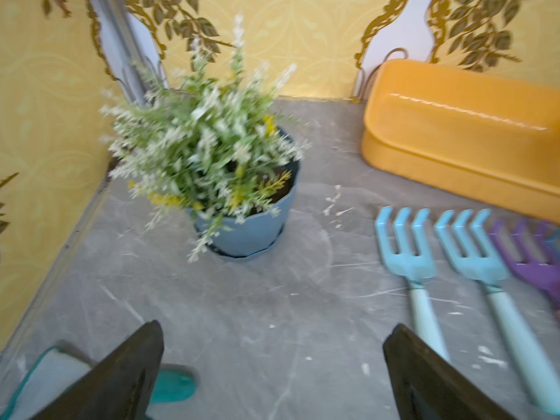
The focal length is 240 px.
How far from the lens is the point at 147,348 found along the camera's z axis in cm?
8.5

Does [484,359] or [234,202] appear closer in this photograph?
[234,202]

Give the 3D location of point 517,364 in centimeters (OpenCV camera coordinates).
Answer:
(25.2, 15.4, 26.5)

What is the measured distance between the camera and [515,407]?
9.70 inches

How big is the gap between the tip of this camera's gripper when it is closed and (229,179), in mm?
122

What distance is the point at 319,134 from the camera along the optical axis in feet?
1.474

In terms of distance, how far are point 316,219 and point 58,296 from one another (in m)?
0.347

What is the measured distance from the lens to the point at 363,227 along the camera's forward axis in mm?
347

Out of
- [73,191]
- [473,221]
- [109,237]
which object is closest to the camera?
[109,237]

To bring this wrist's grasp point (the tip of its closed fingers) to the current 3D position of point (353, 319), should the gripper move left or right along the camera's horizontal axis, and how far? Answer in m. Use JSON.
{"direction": "right", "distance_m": 0.089}

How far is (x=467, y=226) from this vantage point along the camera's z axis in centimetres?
35.5

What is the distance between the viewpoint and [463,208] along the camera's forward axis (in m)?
0.371

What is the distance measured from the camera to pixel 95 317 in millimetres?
271

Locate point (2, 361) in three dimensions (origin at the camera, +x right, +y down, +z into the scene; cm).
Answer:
(-30.4, 15.5, 24.7)

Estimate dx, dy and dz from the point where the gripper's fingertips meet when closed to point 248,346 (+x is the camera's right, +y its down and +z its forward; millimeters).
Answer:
(-31, 94, 166)

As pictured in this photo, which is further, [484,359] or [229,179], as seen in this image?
[484,359]

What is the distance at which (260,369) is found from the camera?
0.252 meters

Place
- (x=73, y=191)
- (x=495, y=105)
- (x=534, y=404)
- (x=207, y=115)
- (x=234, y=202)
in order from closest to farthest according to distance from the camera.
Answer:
(x=207, y=115) < (x=234, y=202) < (x=534, y=404) < (x=73, y=191) < (x=495, y=105)

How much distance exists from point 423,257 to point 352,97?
0.364 meters

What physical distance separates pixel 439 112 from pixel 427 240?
28.9 centimetres

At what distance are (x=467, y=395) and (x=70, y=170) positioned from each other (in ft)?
1.678

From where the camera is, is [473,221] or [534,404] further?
[473,221]

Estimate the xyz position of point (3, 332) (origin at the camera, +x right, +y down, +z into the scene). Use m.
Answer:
(-0.343, 0.142, 0.279)

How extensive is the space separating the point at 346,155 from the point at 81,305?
1.430 feet

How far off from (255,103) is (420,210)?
10.72 inches

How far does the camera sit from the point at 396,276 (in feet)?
1.020

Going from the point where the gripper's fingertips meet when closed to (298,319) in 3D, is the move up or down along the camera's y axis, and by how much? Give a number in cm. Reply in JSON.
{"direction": "down", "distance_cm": 7.2}
